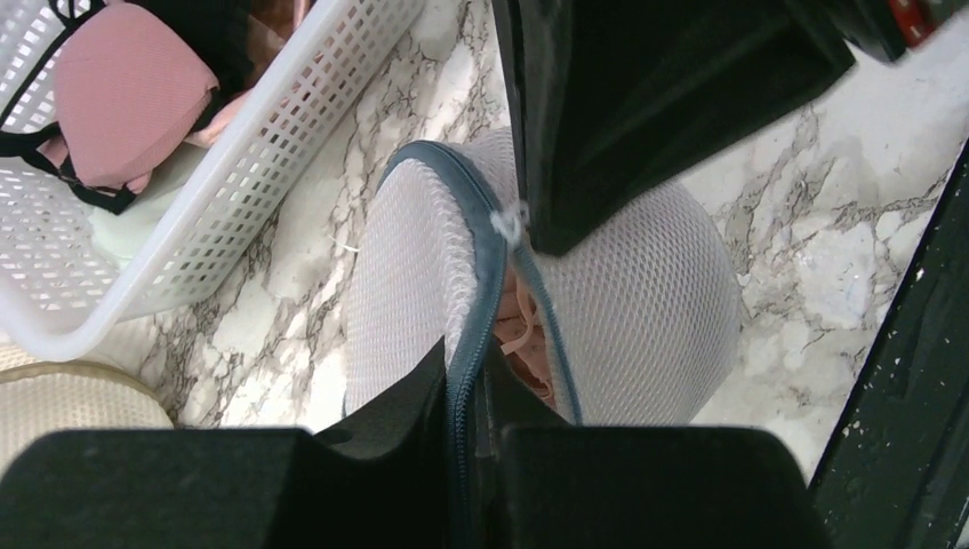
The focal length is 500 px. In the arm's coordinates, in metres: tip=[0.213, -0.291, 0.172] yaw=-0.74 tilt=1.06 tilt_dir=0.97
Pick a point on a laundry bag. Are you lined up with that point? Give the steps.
Laundry bag: at (631, 303)
Spot straight below the gripper: (537, 352)
Offset right in the picture ≈ 0.050 m
Offset up in the picture ≈ 0.013 m
Picture right, in the arm's axes = (cos(yaw), sin(yaw)) = (cos(-0.74), sin(-0.74)) = (0.738, -0.674)
Picture up, in the arm's axes = (-sin(yaw), cos(yaw)) = (0.674, 0.738)
Move = offset right × picture right + offset up × picture up = 0.050 × (0.738, -0.674) + 0.013 × (0.674, 0.738) = (0.046, -0.024) m
New position = tip + move = (0.213, -0.291) + (0.046, -0.024) = (0.259, -0.315) m
Distance to move = √(0.046² + (-0.024)²) = 0.052 m
Lined up (within 0.02 m)? 0.052 ≥ 0.02, so no
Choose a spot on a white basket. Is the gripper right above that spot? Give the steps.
White basket: at (69, 294)
Spot straight below the gripper: (537, 352)
Offset right in the picture ≈ -0.273 m
Offset up in the picture ≈ 0.035 m
Picture right, in the arm's axes = (cos(yaw), sin(yaw)) = (cos(-0.74), sin(-0.74)) = (0.738, -0.674)
Picture up, in the arm's axes = (-sin(yaw), cos(yaw)) = (0.674, 0.738)
Move = offset right × picture right + offset up × picture up = -0.273 × (0.738, -0.674) + 0.035 × (0.674, 0.738) = (-0.178, 0.210) m
New position = tip + move = (0.213, -0.291) + (-0.178, 0.210) = (0.035, -0.081) m
Distance to move = √((-0.178)² + 0.210²) = 0.275 m
Lined up (within 0.02 m)? 0.275 ≥ 0.02, so no
